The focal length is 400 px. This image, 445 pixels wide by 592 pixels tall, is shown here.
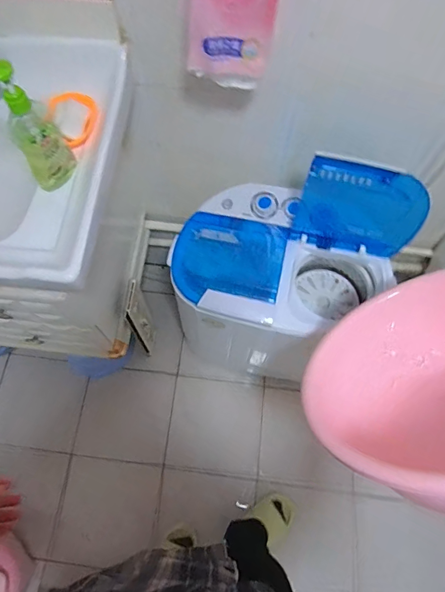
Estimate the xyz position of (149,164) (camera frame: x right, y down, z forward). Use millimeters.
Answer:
(-189, -336, 1029)

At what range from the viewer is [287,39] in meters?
0.774

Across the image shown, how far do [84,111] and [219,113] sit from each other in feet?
1.000

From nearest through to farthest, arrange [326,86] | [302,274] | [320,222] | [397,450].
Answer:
1. [397,450]
2. [326,86]
3. [320,222]
4. [302,274]

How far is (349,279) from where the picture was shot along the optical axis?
111.2 centimetres

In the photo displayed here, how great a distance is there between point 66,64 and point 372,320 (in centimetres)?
84.4

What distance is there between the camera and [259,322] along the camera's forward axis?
909 mm

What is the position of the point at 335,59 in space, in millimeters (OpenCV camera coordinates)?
(225, -470, 828)

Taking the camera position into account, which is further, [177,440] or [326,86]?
[177,440]

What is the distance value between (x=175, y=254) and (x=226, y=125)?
1.042ft

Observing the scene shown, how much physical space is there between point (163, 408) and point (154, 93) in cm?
98.8

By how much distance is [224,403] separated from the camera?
1402mm

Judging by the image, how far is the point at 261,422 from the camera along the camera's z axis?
4.468 ft

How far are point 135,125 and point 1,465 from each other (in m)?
1.153

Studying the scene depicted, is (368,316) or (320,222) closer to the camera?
(368,316)

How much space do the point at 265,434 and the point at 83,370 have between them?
0.673 metres

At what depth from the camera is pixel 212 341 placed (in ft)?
4.676

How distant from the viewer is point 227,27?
2.093 feet

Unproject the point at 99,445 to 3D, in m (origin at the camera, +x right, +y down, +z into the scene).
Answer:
(-0.426, 0.518, 1.320)

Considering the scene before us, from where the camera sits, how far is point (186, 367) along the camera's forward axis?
4.639 feet

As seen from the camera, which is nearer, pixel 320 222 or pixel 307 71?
pixel 307 71

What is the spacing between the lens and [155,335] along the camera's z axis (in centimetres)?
140.0

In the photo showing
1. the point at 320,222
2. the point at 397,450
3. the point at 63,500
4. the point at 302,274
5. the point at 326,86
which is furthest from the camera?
the point at 63,500
